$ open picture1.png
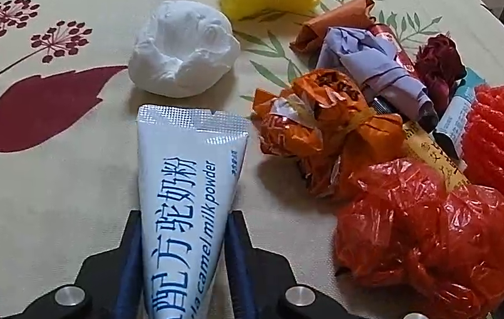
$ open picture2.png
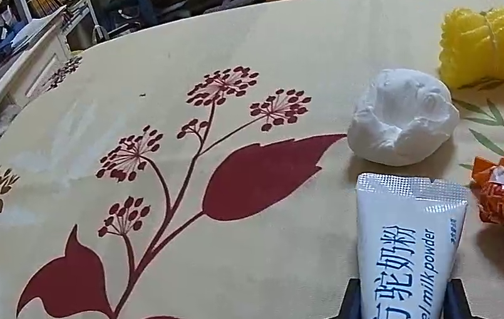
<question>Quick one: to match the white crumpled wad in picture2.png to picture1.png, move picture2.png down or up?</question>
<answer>Up</answer>
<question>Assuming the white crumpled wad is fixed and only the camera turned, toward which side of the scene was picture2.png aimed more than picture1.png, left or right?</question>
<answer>Left</answer>
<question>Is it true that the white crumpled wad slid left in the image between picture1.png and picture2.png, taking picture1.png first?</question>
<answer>No</answer>
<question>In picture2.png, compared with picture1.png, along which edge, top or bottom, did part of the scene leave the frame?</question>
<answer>Bottom</answer>
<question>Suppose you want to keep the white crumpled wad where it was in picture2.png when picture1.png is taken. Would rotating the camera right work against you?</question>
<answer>Yes</answer>
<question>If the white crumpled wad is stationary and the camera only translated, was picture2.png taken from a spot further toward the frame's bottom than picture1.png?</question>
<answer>No</answer>
